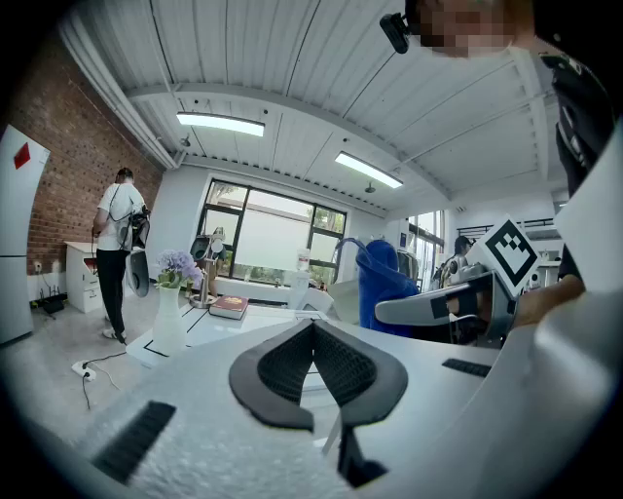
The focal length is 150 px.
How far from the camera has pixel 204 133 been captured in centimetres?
177.5

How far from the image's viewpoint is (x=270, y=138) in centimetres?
197.4

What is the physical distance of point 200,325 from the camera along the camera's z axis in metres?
0.47

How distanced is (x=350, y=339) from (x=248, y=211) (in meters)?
3.47

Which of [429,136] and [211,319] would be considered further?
[429,136]

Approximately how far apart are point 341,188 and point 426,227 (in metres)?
3.28

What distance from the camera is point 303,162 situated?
2511mm

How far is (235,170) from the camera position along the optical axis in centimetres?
267.4

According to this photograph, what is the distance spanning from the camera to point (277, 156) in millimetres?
2409

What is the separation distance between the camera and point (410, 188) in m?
2.58

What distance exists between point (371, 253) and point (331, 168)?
9.326 feet

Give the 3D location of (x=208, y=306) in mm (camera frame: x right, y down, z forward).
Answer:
(-537, 305, 645)

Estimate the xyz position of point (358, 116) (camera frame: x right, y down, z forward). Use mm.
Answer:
(560, -1583, 1373)

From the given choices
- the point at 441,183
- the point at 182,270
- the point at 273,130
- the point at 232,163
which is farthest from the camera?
the point at 232,163

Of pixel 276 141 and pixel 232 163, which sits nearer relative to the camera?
pixel 276 141

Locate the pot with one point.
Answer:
[167, 320]

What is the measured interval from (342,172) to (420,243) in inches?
136.37

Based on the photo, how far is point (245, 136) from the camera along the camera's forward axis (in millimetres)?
1939
